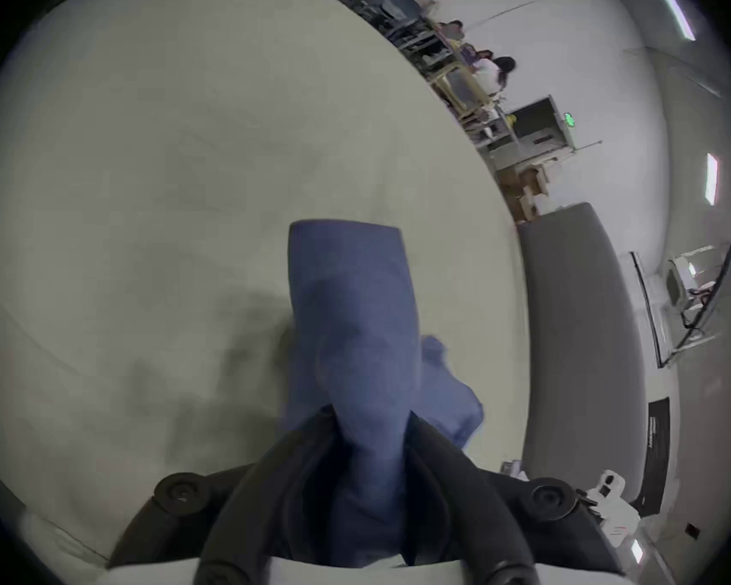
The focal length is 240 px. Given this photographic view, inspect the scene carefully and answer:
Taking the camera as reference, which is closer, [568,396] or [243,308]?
[243,308]

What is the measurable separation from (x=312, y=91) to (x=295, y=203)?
8.98 inches

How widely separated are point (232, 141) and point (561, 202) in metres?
7.886

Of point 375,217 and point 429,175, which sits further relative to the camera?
point 429,175

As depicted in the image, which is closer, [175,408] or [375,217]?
[175,408]

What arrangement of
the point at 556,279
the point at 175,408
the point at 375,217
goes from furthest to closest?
the point at 556,279
the point at 375,217
the point at 175,408

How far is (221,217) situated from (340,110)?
289 millimetres

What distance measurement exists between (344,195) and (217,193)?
16.0 cm

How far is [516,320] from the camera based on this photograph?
83.4 cm

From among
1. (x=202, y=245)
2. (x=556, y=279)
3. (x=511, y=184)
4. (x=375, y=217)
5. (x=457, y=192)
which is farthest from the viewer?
(x=511, y=184)

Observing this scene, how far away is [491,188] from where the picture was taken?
106.9cm

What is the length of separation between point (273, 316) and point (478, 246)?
620mm

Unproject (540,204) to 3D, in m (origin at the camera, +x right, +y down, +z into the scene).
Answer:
(4.941, -2.530, 5.470)

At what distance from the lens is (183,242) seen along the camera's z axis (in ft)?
0.525

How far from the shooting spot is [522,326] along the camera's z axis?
896mm

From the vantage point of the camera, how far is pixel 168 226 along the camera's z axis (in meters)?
0.151

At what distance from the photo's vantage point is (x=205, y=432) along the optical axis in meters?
0.144

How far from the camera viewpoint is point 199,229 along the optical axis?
171 mm

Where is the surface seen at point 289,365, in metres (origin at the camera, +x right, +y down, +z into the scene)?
(-0.069, 0.066, 0.209)

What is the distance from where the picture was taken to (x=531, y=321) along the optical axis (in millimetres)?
913

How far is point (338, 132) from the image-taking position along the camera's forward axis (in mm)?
317

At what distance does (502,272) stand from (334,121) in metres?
0.754

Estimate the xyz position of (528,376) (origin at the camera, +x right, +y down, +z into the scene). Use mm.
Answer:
(703, 363, 858)
